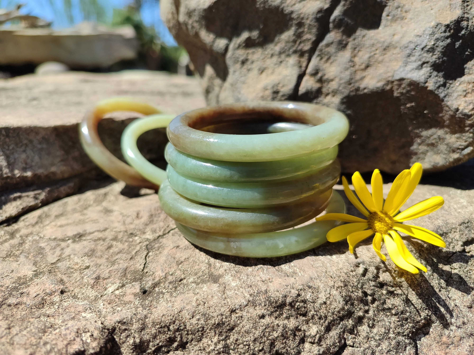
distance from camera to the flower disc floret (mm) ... 202
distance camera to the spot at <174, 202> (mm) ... 207
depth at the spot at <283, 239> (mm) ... 195
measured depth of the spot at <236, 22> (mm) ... 260
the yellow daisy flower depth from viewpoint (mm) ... 201
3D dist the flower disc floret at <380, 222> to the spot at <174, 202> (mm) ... 90
